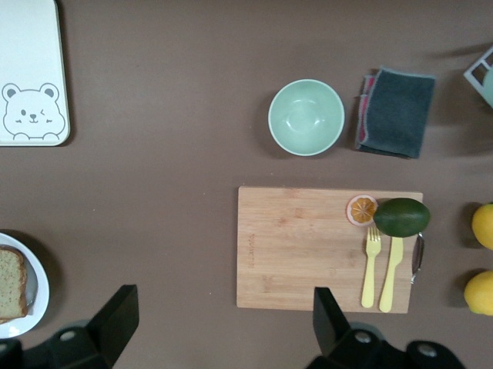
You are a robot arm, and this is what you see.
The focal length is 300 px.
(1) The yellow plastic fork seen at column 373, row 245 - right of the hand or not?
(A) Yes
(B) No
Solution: (A) Yes
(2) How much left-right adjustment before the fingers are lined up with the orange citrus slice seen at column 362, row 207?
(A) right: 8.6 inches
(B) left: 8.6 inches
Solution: (A) right: 8.6 inches
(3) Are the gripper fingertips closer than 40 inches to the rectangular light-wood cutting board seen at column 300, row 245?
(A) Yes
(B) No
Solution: (A) Yes
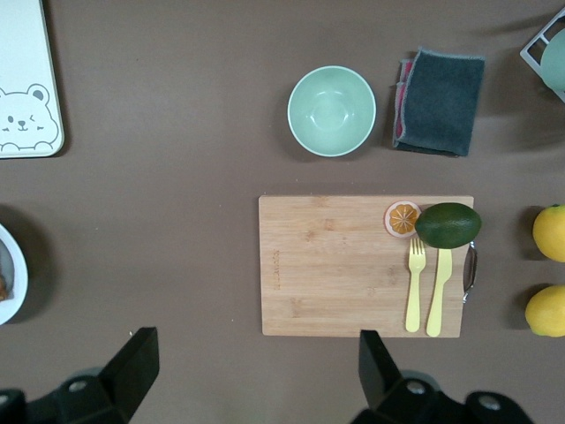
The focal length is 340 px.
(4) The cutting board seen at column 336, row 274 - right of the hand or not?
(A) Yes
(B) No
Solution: (A) Yes
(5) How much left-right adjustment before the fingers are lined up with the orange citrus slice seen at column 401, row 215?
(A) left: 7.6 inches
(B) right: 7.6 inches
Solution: (B) right: 7.6 inches
